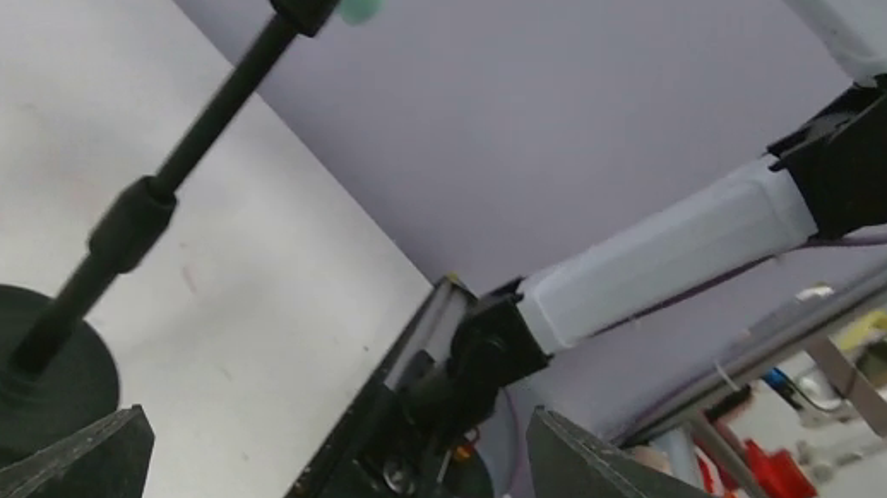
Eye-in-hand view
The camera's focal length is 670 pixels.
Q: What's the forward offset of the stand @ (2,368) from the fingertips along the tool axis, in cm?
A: 12.3 cm
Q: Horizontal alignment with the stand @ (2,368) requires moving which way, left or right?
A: left
